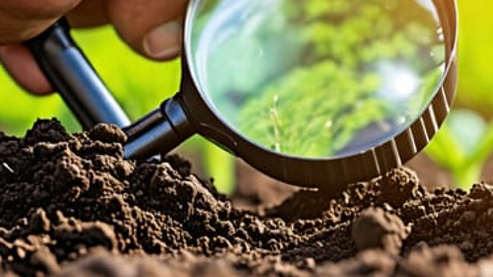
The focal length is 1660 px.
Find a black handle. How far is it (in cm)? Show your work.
Location: (75, 78)
Edge pixels: (41, 33), (118, 126)
Apparent span = √((118 - 41)² + (126 - 33)²) = 121 px
Real span ≈ 2.1 cm
Depth = focal length × real span / apparent span = 1660 × 2.1 / 121 = 28.8 cm
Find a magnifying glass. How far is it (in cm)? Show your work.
Location: (296, 53)
Edge pixels: (67, 104), (454, 13)
Apparent span = √((454 - 67)² + (104 - 13)²) = 398 px
Real span ≈ 7.0 cm
Depth = focal length × real span / apparent span = 1660 × 7.0 / 398 = 29.2 cm
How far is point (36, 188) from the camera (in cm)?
25.5
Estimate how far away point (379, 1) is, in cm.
30.4
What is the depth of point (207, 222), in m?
0.26
